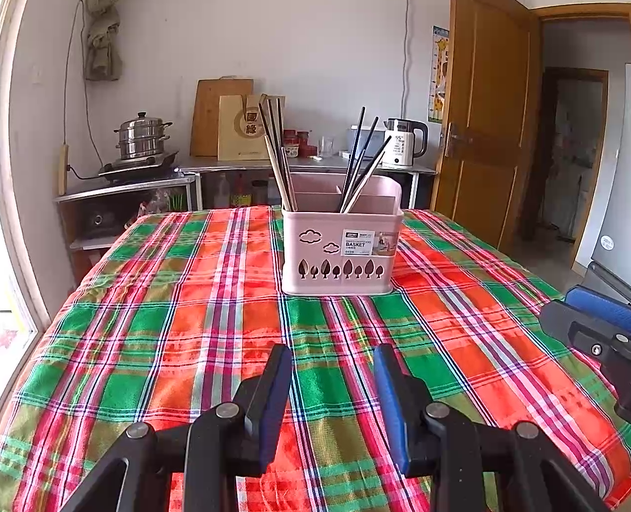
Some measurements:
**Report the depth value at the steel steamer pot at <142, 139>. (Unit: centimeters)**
118.2

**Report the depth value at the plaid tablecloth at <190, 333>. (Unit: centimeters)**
30.0

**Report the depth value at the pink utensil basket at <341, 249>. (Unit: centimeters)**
36.7

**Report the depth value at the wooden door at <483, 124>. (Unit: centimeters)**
134.7

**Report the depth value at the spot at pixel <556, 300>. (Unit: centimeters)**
11.5

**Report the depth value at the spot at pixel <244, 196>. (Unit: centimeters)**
158.1

